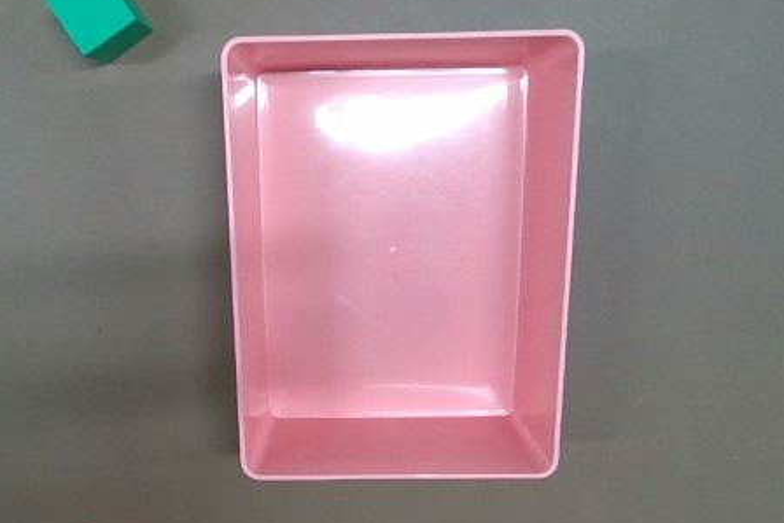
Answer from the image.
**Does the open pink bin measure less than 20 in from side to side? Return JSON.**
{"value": true}

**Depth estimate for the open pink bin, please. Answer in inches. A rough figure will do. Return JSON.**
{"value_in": 19}

